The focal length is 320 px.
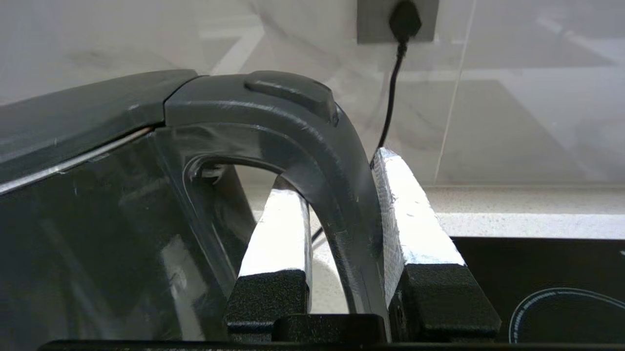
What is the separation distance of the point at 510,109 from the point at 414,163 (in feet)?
0.446

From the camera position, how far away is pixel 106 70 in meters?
0.383

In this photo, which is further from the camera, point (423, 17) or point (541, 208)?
point (541, 208)

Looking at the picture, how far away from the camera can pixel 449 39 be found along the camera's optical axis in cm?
35.0

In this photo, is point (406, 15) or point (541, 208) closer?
point (406, 15)

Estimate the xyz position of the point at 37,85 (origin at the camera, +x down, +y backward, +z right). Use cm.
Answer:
(-11.9, -39.6, -34.8)

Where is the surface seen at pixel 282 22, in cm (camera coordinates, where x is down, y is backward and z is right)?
(-17.3, -34.6, -3.4)

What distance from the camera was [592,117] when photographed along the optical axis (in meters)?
0.400

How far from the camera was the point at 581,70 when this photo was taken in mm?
365

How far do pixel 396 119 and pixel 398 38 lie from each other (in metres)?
0.103

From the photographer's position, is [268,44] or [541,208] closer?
[268,44]

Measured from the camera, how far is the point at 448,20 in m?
0.339

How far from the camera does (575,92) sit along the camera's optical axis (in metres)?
0.381

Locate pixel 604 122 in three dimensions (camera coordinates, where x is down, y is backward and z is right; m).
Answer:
(-0.074, -0.404, 0.375)

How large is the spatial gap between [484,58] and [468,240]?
24.4cm

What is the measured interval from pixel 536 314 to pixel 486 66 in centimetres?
29.3

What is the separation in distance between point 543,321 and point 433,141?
24.6cm

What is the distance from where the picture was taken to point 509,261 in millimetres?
419

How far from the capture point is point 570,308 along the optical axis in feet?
1.186

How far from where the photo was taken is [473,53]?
1.177 ft

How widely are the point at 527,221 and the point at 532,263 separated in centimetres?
8.1
